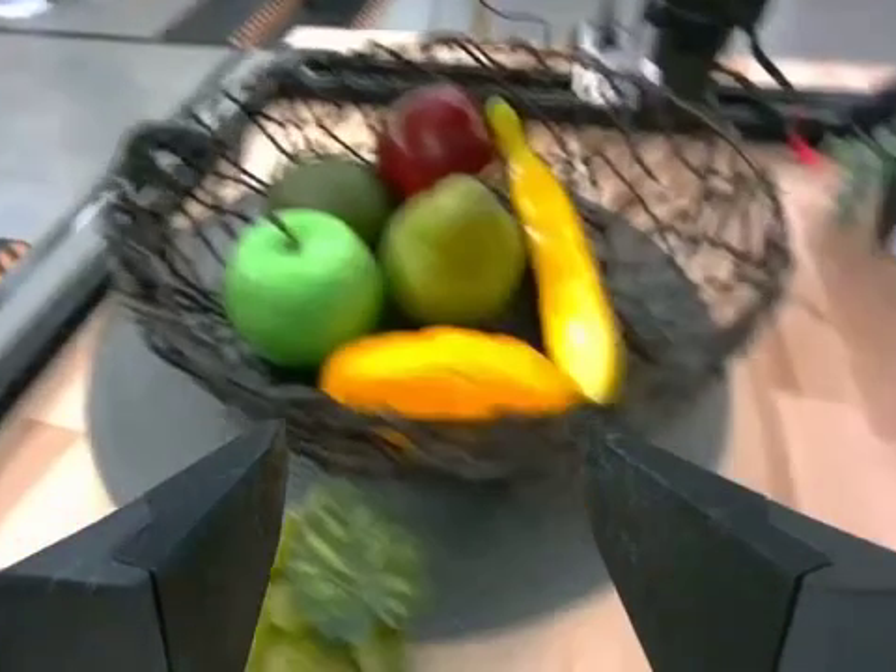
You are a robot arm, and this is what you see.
If the green apple seen at [307, 280] stays put and the banana is nudged so they separate, which way is the banana nudged, left or right, as the camera sees it?
Answer: right
To shift a zoomed-in viewing window from the pear over to the green apple seen at [307, 280], would the window move left or right?
Answer: left
Seen from the wrist camera, should the robot steer its gripper right or left to retreat from the banana?
Answer: left
